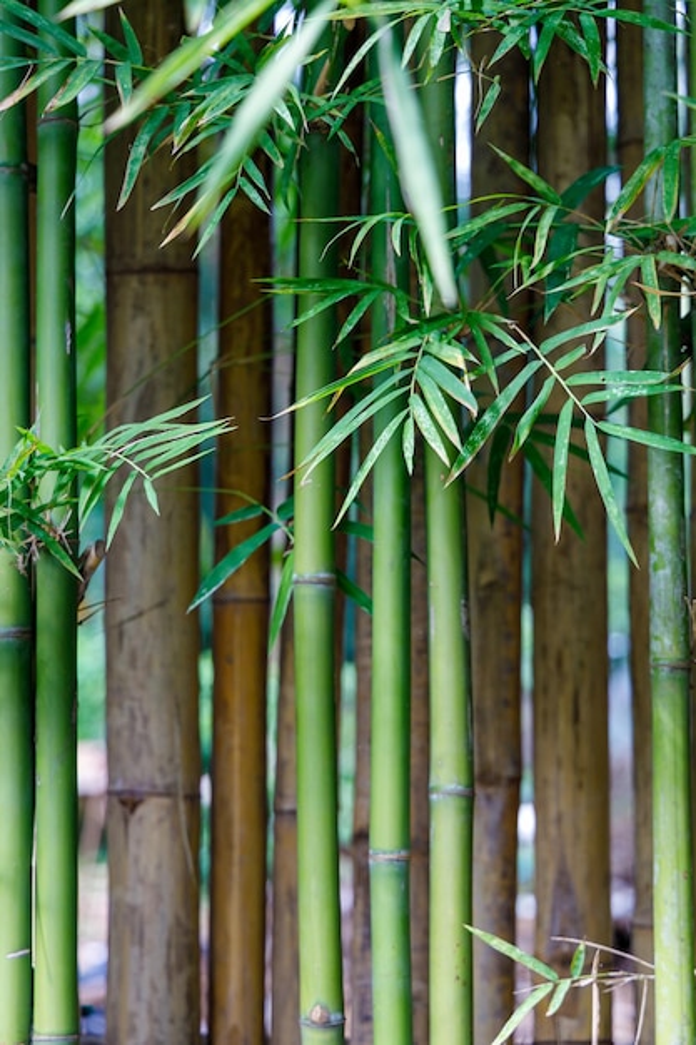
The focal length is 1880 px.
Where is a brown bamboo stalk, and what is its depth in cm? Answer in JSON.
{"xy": [242, 636], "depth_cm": 192.6}
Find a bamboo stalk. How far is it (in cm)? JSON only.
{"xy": [641, 543], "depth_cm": 203.1}
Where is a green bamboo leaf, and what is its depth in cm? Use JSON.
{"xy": [418, 167], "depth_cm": 105.5}
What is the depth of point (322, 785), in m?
1.567
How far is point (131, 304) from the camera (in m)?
1.850
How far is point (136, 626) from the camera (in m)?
1.852
